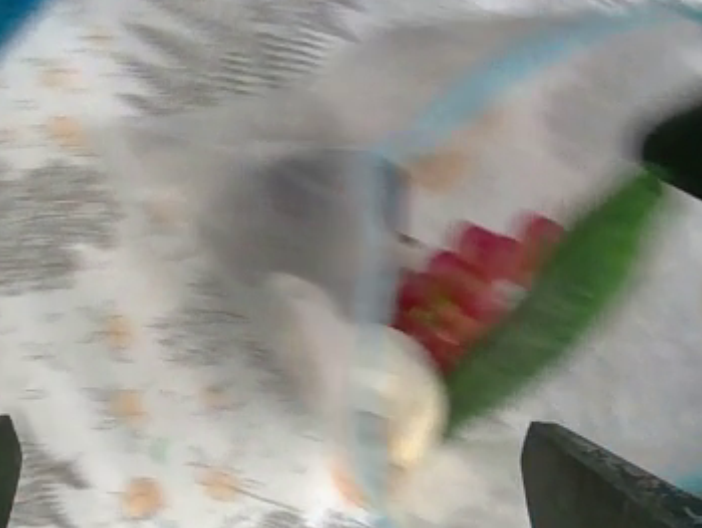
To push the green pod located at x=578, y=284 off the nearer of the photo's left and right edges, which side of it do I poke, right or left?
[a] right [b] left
b
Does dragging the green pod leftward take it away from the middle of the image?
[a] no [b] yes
a
